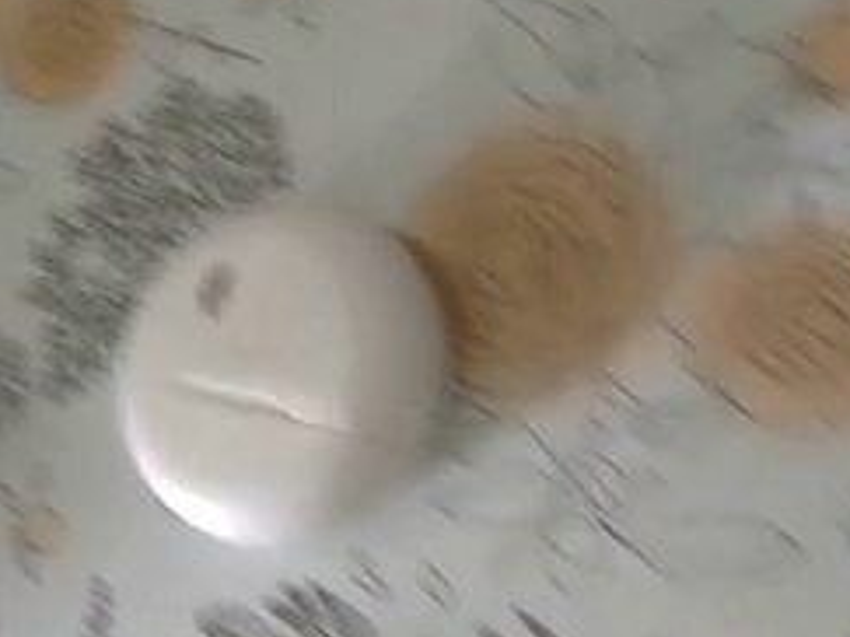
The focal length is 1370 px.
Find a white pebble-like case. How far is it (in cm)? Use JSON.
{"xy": [285, 369], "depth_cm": 18.4}
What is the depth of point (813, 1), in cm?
18.9
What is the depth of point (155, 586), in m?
0.21
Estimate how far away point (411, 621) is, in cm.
19.0
